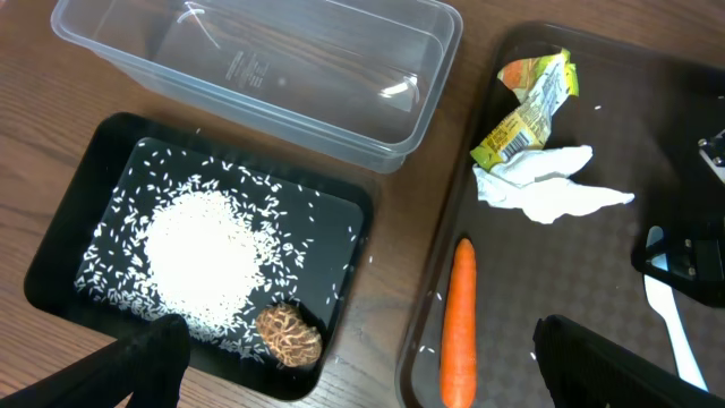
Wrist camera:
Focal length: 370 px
Q: How far must the fingertips go to be at the white tissue (inches)? Reply in plain English.
A: I'd put it at 10.9 in.
Q: How far forward until the jaws are level with the black tray located at (555, 268) (inches)? Reply in plain English.
A: The black tray located at (555, 268): 8.2 in.
Q: The carrot is on the left or the right of the end effector? Reply in plain English.
A: Right!
Q: 20 in forward along the gripper axis — would that still leave it short of the carrot?
A: No.
